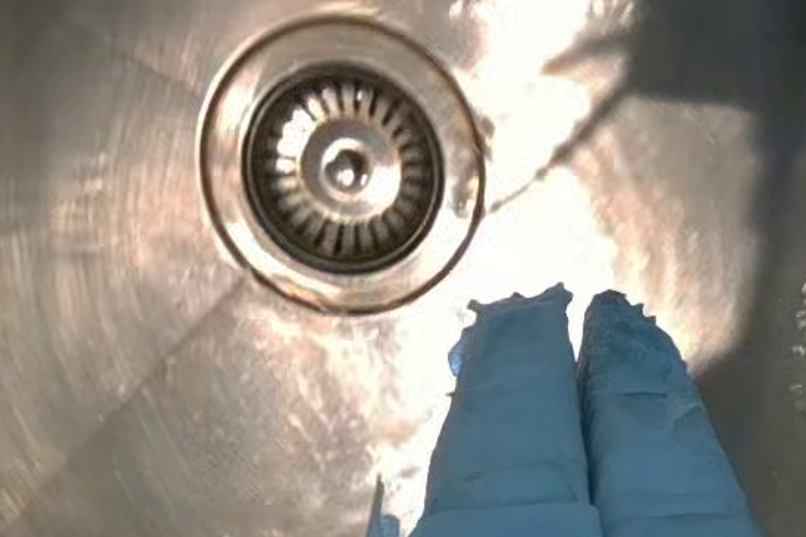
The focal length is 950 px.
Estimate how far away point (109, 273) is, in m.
0.423
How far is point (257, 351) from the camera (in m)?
0.424
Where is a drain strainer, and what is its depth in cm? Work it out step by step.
Location: (338, 150)
Opposite edges: (341, 21), (341, 310)
Span in pixels = 310 - 21 = 289 px
Real span ≈ 11.7 cm
Depth = focal length * real span / span in pixels = 950 * 11.7 / 289 = 38.5 cm
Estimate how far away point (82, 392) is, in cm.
44.1
